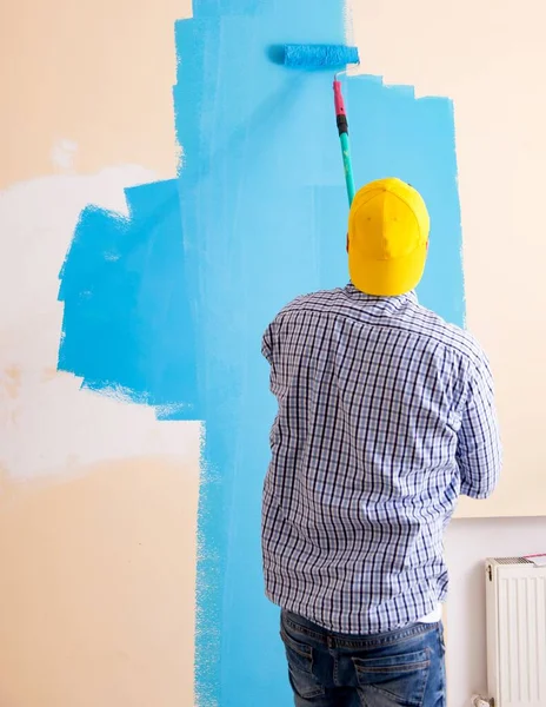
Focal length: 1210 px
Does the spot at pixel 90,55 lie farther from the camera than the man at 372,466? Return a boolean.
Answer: true
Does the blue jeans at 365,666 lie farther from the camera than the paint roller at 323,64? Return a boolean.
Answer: false
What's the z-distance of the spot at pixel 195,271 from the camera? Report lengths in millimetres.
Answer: approximately 3221 millimetres
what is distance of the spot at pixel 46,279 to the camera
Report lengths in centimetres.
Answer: approximately 319.7 centimetres
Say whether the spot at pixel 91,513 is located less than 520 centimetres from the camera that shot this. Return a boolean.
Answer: true
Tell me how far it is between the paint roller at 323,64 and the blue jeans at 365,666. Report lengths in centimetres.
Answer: approximately 161.3 centimetres
